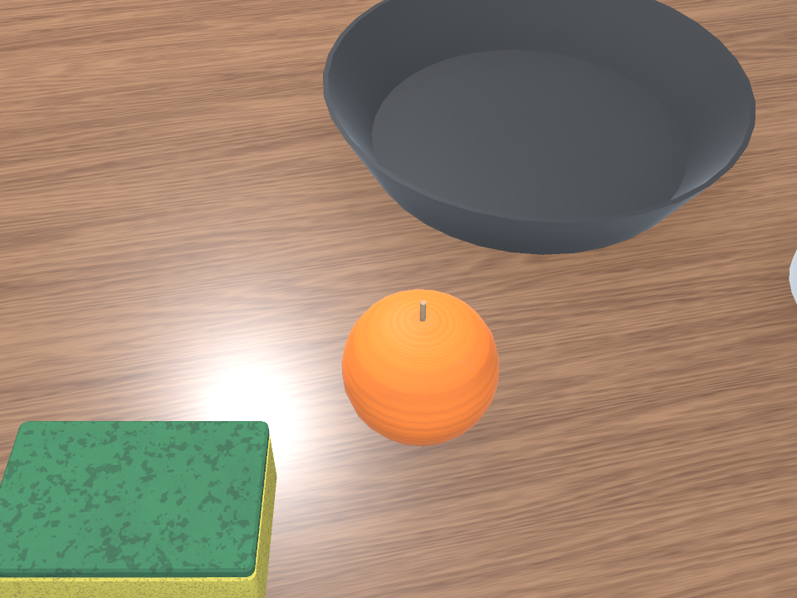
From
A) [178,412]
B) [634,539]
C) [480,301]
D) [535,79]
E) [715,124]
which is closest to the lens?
[634,539]

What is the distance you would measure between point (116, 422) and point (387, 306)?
11.7 cm

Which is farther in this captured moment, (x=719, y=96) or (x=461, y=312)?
(x=719, y=96)

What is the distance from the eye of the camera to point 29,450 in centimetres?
34.9

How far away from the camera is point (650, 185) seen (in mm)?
512

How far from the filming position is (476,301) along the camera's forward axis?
457 millimetres

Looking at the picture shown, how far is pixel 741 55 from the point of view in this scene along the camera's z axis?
2.001 ft

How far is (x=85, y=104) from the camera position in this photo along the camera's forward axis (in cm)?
56.6

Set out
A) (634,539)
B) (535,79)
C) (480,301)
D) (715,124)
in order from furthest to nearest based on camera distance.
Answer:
(535,79)
(715,124)
(480,301)
(634,539)

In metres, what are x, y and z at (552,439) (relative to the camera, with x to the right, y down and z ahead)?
(0.068, 0.062, 0.402)

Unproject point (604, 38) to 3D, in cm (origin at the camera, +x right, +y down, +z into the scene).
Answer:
(13.3, -16.8, 58.8)

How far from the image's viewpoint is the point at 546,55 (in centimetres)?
60.0

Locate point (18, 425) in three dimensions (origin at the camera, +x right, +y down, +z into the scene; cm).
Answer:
(-16.9, 5.6, 40.4)

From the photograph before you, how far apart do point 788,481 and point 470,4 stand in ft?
1.175

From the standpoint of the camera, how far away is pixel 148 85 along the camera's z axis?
58.0 centimetres

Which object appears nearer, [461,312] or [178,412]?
[461,312]

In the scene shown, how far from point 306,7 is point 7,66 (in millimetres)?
205

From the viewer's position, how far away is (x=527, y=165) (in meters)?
0.523

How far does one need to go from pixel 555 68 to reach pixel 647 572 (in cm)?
34.6

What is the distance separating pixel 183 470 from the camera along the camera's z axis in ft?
1.128

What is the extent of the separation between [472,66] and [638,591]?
35.8cm

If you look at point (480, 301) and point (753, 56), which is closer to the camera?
point (480, 301)

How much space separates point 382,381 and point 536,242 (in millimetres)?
141
